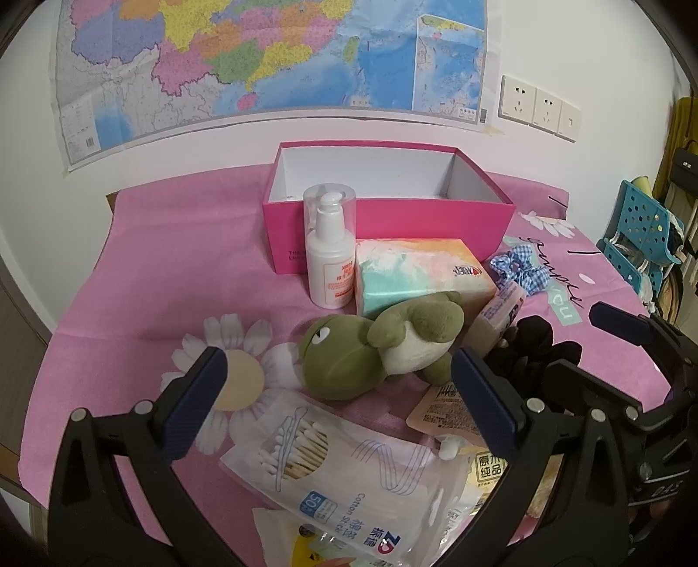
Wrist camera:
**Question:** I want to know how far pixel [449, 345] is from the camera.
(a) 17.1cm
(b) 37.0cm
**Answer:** (a)

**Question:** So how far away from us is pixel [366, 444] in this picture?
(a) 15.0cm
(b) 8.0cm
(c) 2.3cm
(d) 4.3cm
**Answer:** (a)

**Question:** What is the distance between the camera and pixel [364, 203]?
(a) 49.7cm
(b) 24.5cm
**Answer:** (b)

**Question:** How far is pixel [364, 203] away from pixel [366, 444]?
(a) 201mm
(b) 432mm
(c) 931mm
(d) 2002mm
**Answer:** (a)

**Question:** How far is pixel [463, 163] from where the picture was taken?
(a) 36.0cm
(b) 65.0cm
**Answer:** (a)

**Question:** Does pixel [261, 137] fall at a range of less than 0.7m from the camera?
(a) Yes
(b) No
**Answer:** (a)

